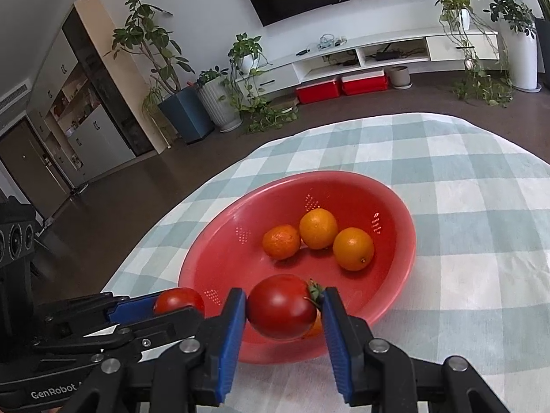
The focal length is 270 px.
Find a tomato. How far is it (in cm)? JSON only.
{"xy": [282, 311], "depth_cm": 10.9}
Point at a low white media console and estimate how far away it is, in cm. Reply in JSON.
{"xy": [430, 44], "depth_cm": 126.1}
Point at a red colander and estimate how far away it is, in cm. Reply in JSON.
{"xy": [226, 258], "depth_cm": 26.7}
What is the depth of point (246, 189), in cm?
41.4
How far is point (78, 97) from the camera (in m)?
2.794
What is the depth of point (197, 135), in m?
2.440
